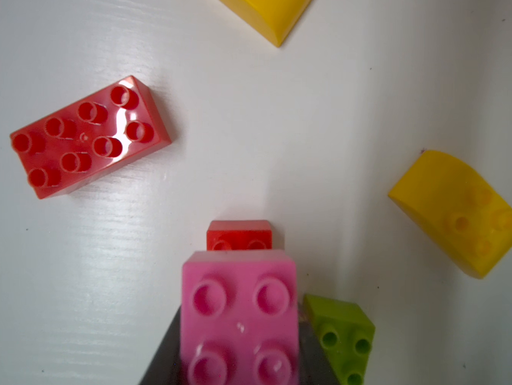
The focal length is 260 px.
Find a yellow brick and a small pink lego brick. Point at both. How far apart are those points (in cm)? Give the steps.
Yellow brick: pixel (443, 194), depth ~ 12.5 cm
Small pink lego brick: pixel (239, 335), depth ~ 6.9 cm
Gap in the image plane ~ 10.4 cm
Depth gap = 12.5 - 6.9 = 5.6 cm
Total distance = sqrt(gap in the image plane**2 + depth gap**2) = sqrt(10.4**2 + 5.6**2) = 11.8 cm
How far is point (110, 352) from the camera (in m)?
0.143
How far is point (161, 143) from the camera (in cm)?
12.5
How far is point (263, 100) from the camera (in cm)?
13.5
